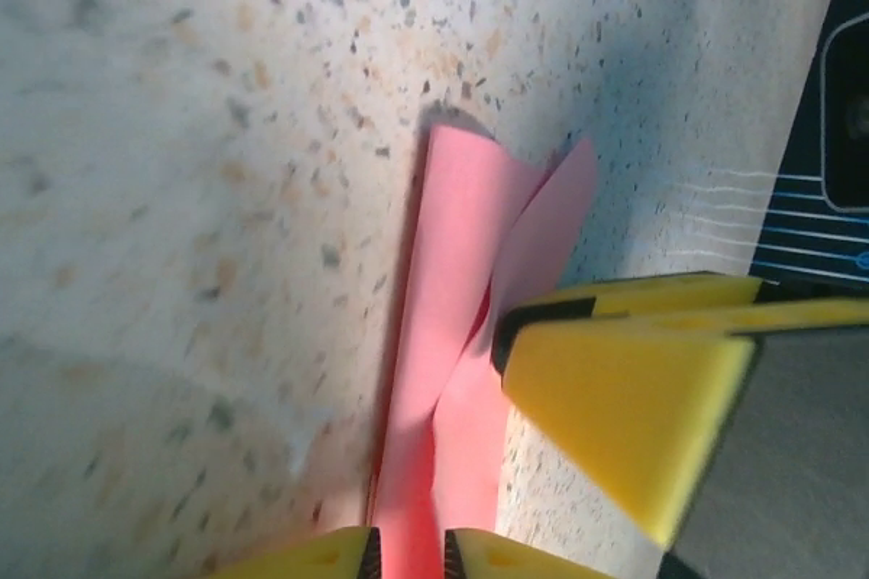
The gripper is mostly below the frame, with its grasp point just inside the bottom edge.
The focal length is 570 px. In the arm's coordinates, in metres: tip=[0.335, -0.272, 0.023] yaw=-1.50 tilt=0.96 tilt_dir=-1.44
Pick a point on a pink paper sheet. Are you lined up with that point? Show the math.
Pink paper sheet: pixel (500, 220)
Spot straight below the gripper: (348, 519)
Gap right in the picture ≈ 0.046 m
Gap up in the picture ≈ 0.046 m
Picture right, in the arm's axes = (cos(yaw), sin(yaw)) = (cos(-1.50), sin(-1.50)) = (0.071, -0.997)
Picture up, in the arm's axes = (-sin(yaw), cos(yaw)) = (0.997, 0.071)
Move = gap right · picture right + gap up · picture up = 0.046 · (0.071, -0.997) + 0.046 · (0.997, 0.071) = (0.049, -0.043) m
Target = tip + move = (0.335, -0.272) + (0.049, -0.043) = (0.384, -0.315) m
Length of the move = √(0.049² + (-0.043)²) = 0.065 m
Lined up (within 0.02 m)? 0.065 ≥ 0.02, so no
